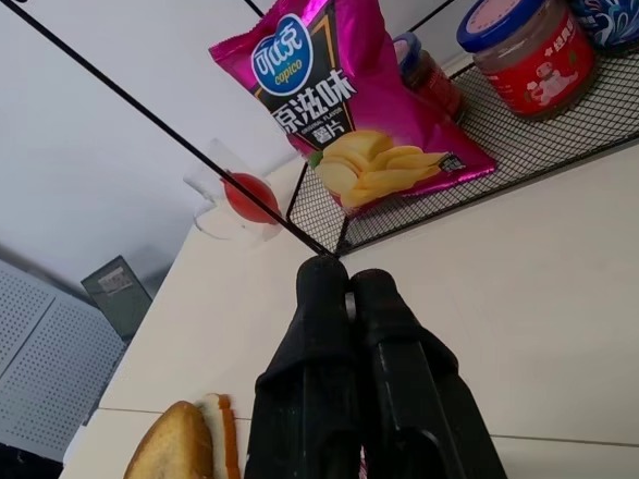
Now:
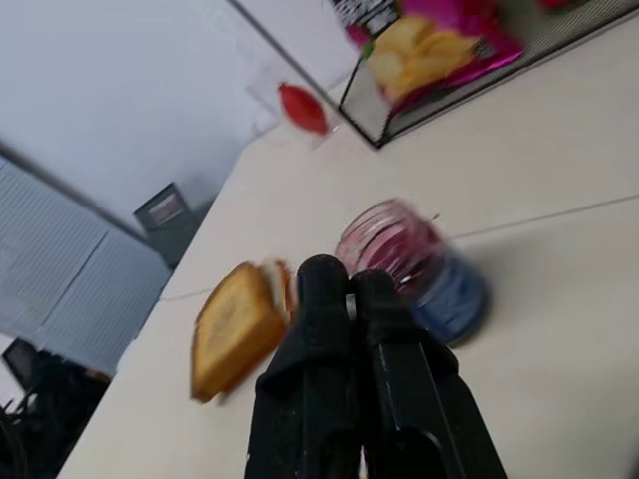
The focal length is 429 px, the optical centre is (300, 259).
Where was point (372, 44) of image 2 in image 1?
[320, 153]
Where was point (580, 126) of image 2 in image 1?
[585, 295]
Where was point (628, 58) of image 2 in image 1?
[634, 204]
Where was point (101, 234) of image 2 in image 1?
[48, 302]
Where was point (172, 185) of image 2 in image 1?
[120, 257]
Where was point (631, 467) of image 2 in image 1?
out of view
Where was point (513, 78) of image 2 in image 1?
[488, 199]
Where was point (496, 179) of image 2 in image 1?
[481, 349]
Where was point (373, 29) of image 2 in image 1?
[320, 139]
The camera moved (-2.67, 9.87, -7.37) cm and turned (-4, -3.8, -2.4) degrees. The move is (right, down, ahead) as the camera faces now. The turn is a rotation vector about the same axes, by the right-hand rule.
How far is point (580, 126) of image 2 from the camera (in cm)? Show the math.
In image 1: (585, 295)
Lens distortion: small
Without the rotation = (585, 295) rotated by (4, 3.8, 2.4) degrees = (625, 279)
Disparity in y = 279 - 126 = 153 px
Pixels from centre = 279 - 259 = 20 px
Depth = (focal length · move down - pixels from centre · move ahead) / disparity = (429 · 9.87 - 20 · (-7.37)) / 153 = (4234.23 - (-147.4)) / 153 = 4381.63 / 153 = 28.6 cm
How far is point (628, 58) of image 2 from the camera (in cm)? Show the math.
In image 1: (634, 204)
Lens distortion: small
Without the rotation = (634, 204) rotated by (4, 3.8, 2.4) degrees = (689, 185)
Disparity in y = 185 - 58 = 127 px
Pixels from centre = 185 - 259 = -74 px
Depth = (focal length · move down - pixels from centre · move ahead) / disparity = (429 · 9.87 - (-74) · (-7.37)) / 127 = (4234.23 - 545.38) / 127 = 3688.85 / 127 = 29.0 cm
